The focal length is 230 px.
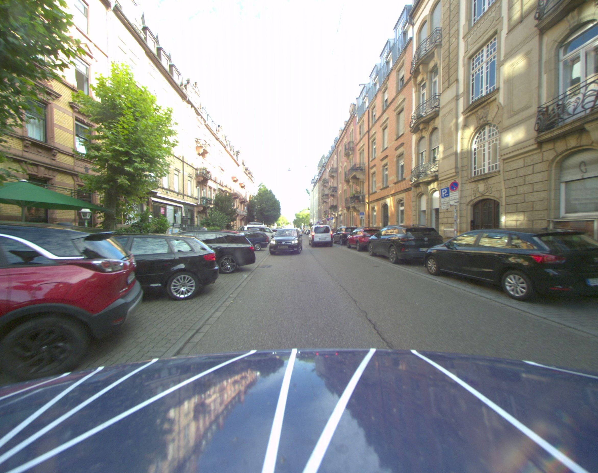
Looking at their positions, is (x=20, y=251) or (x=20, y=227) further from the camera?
(x=20, y=227)

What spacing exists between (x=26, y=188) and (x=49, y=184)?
370cm

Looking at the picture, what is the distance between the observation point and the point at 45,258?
2.32 m

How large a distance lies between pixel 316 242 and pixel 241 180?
131 ft

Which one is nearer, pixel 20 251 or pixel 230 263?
pixel 20 251

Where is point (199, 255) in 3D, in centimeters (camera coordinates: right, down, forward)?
(-219, 42, 505)

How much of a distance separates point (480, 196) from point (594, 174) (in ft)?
12.1

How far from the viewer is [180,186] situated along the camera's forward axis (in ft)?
80.1

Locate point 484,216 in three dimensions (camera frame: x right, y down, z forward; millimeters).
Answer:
(9368, -1001, 11840)

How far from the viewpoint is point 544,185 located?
7583 mm

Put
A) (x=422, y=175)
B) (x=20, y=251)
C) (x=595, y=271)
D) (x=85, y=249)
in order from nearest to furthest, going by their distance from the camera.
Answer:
(x=20, y=251) → (x=85, y=249) → (x=595, y=271) → (x=422, y=175)

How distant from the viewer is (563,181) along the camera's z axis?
23.8 ft

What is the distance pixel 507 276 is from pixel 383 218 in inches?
658

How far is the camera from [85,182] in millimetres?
11463

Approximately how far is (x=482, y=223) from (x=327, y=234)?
10.4 meters

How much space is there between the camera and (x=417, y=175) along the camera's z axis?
1504cm

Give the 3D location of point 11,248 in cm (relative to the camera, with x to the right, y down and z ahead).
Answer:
(-286, 12, 226)

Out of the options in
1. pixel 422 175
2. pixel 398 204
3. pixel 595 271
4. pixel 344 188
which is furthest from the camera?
pixel 344 188

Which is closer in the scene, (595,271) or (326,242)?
(595,271)

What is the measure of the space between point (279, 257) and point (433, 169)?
10188 mm

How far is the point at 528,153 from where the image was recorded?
25.9 ft

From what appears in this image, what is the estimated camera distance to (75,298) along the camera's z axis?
93.5 inches

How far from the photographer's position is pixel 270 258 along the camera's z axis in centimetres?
1333
